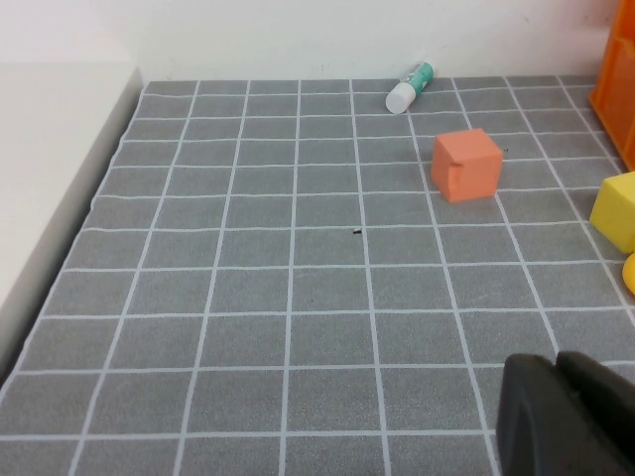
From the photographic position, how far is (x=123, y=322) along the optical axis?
0.35 meters

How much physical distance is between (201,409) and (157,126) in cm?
30.1

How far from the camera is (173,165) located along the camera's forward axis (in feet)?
1.58

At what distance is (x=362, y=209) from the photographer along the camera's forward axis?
0.43 m

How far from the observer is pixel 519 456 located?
0.325 feet

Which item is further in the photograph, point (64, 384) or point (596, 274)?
point (596, 274)

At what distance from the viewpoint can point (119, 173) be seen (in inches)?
18.64

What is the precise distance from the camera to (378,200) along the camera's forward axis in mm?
438

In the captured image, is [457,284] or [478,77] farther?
[478,77]

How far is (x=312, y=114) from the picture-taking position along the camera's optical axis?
1.759ft

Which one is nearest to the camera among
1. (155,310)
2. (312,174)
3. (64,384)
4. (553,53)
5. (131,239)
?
(64,384)

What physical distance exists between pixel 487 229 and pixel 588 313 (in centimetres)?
8.9

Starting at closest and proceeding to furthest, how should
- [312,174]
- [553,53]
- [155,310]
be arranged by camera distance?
[155,310] < [312,174] < [553,53]

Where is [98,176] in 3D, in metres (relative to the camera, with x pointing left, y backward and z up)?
(0.170, -0.478, 0.056)

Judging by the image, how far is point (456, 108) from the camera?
535 millimetres

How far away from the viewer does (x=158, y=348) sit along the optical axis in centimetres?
33.7

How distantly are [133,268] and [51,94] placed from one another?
24.8 cm

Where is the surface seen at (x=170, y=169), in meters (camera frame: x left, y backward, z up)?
(0.114, -0.476, 0.061)

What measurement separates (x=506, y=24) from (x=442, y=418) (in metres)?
0.40

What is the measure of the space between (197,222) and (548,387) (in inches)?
13.81

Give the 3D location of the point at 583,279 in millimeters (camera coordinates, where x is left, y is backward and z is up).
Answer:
(-167, -373, -21)

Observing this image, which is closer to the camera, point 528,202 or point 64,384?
point 64,384

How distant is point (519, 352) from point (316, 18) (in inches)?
14.29
